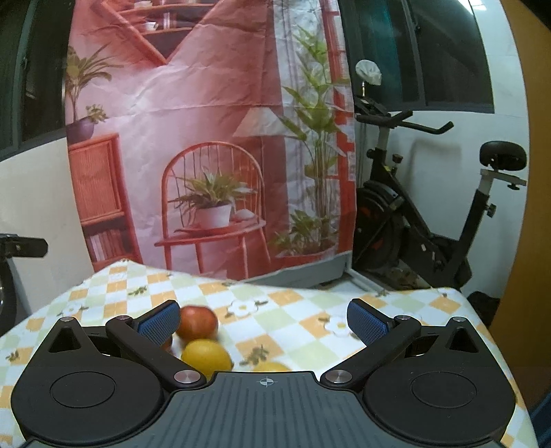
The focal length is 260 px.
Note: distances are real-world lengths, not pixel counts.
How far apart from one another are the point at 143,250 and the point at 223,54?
2.692ft

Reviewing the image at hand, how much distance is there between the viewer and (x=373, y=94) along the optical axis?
4.865ft

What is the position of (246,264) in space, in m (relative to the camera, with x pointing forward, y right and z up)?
(1.107, -0.077, -0.101)

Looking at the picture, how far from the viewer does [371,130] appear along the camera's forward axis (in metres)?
1.18

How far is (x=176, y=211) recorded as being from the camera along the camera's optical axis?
3.023ft

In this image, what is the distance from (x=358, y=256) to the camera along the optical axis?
4.556ft

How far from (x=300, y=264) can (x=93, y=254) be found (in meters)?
0.92

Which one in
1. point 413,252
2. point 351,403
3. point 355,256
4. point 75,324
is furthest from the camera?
point 355,256

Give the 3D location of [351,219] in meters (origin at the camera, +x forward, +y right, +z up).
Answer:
(1.265, 0.449, 0.113)

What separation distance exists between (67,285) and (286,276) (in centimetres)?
116.3

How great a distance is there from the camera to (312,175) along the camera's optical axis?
1.11m

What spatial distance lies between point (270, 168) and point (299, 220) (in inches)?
10.89

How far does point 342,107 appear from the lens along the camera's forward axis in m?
1.06

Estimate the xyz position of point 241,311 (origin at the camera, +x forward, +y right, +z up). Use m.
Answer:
(0.448, -0.040, -0.126)

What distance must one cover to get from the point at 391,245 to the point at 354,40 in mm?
1557

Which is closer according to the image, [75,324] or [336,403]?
[336,403]

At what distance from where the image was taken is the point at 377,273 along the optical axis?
1344 millimetres

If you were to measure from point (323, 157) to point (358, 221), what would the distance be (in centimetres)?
43.5

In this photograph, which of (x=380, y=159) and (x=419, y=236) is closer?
(x=419, y=236)

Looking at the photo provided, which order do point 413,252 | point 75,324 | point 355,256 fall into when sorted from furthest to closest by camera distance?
point 355,256 → point 413,252 → point 75,324

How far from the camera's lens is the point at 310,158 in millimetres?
1081

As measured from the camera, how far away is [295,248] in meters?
1.19

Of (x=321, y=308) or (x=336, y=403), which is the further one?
(x=321, y=308)
